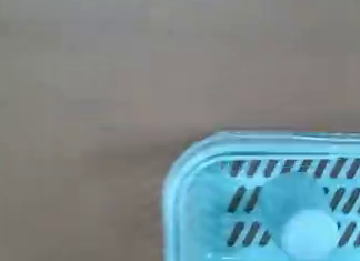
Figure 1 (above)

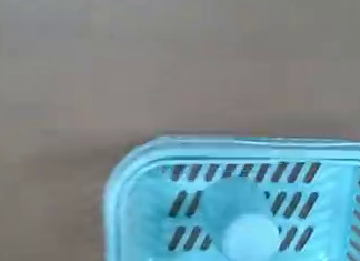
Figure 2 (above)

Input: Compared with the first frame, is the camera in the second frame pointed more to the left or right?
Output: right
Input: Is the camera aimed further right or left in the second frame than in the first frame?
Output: right
